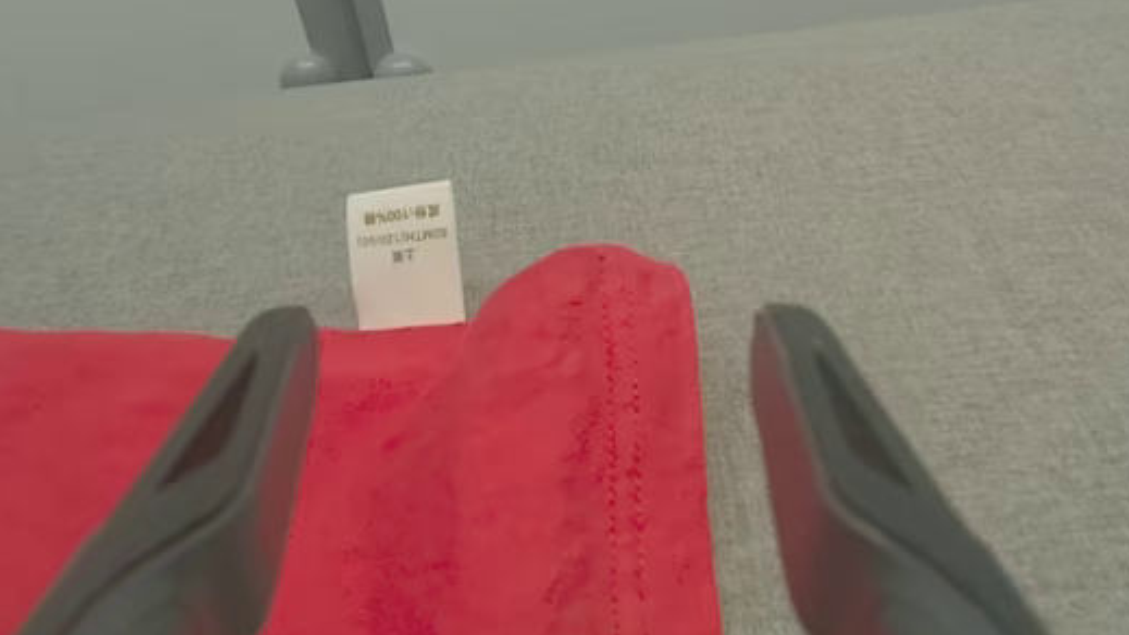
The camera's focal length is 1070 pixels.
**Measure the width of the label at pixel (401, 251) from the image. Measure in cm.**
2.5

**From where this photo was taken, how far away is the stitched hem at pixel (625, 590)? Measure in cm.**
17.2

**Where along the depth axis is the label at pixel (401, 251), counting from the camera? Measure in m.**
0.238

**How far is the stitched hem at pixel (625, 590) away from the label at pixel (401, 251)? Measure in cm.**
9.6

